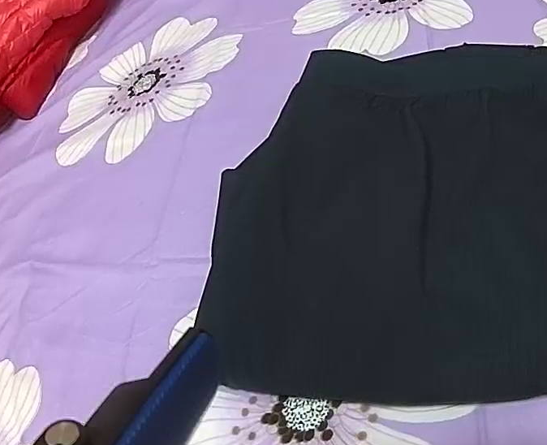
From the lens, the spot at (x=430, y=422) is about 28.5 centimetres away.
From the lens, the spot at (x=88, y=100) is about 63.5 centimetres away.
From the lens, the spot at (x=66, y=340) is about 41.5 centimetres away.
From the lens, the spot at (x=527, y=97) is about 37.6 centimetres away.
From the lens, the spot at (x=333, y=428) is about 30.6 centimetres away.
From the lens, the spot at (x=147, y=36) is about 67.9 centimetres away.
